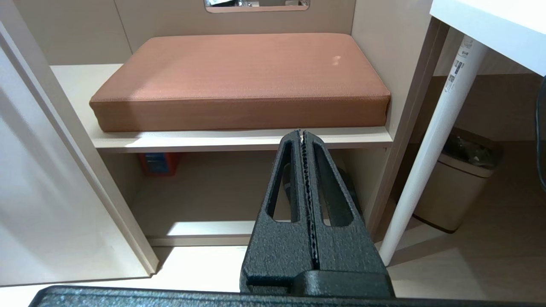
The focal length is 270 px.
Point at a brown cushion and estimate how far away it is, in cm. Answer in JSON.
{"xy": [241, 81], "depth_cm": 65.1}
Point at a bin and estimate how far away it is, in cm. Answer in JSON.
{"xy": [471, 156], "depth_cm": 74.8}
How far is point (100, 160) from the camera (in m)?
0.58
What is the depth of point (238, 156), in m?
1.12
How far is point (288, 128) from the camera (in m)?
0.66
